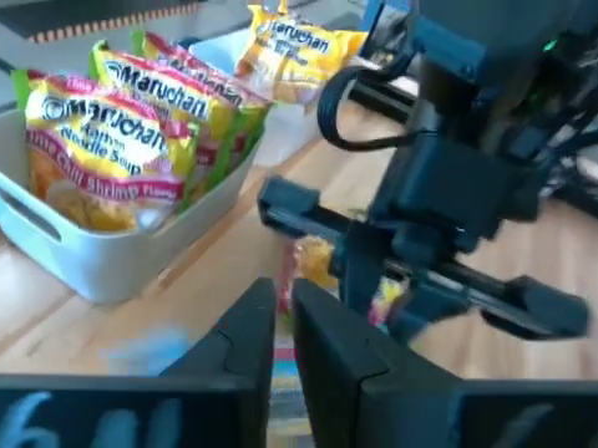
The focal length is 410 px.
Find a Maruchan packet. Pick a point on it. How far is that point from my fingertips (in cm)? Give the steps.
Where the fingertips would meet: pixel (287, 297), depth ≈ 11.0 cm
Maruchan packet: pixel (111, 151), depth ≈ 27.4 cm
Ahead = object depth - fingertip depth = 27.4 - 11.0 = 16.4 cm
Right of the fingertips ≈ -10.5 cm
Down from the fingertips ≈ -7.1 cm
Total distance = √(ahead² + right² + down²) = √(16.4² + (-10.5)² + (-7.1)²) = 20.7 cm
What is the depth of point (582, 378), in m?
0.330
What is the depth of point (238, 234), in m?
0.361
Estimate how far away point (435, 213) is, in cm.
19.3
